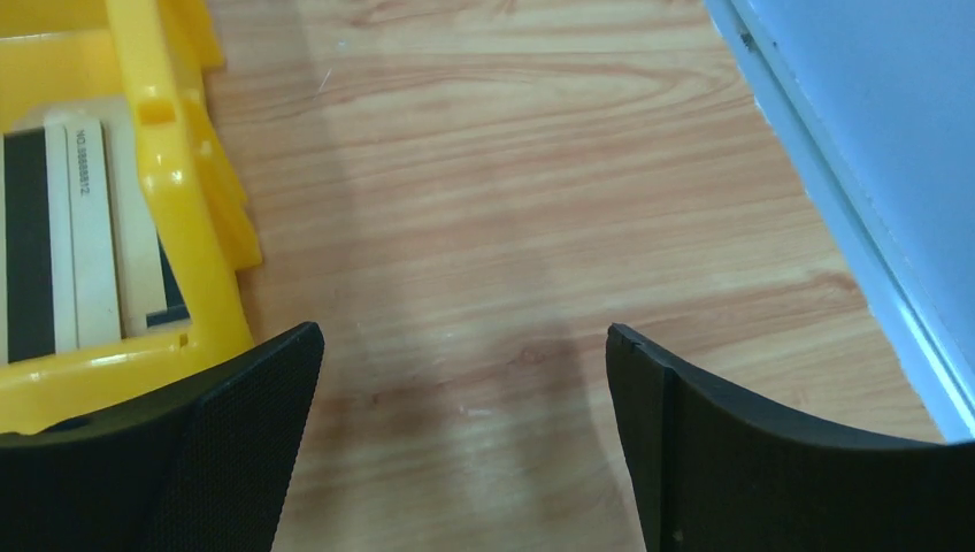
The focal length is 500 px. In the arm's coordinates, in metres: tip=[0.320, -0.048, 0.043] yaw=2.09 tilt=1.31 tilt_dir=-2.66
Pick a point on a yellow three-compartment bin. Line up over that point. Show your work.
Yellow three-compartment bin: pixel (86, 48)
Where the gripper would land: (456, 358)
Offset right in the image ~ -0.149 m
Offset up in the image ~ 0.115 m
Image right, in the arm's axes = (cos(yaw), sin(yaw)) = (cos(2.09), sin(2.09)) = (-0.496, 0.868)
Image up, in the arm's axes = (-sin(yaw), cos(yaw)) = (-0.868, -0.496)
Move = offset right * image right + offset up * image up = -0.149 * (-0.496, 0.868) + 0.115 * (-0.868, -0.496) = (-0.026, -0.186) m
New position = tip + move = (0.320, -0.048) + (-0.026, -0.186) = (0.294, -0.234) m
Length of the move = sqrt((-0.026)**2 + (-0.186)**2) = 0.188 m
Lined up already (within 0.02 m)? 0.188 >= 0.02, so no
